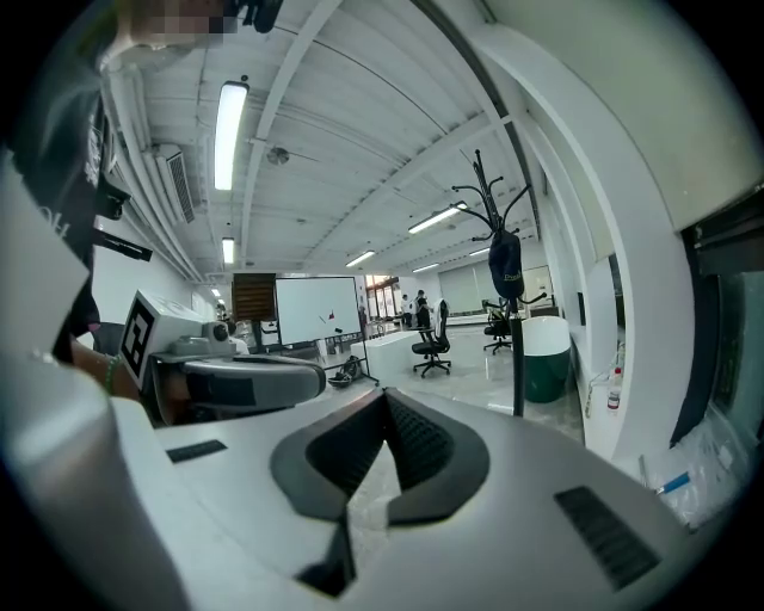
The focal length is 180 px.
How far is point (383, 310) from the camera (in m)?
4.922
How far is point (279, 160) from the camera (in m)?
1.232
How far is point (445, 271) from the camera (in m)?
5.189
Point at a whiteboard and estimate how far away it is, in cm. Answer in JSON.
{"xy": [316, 308], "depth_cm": 253.8}
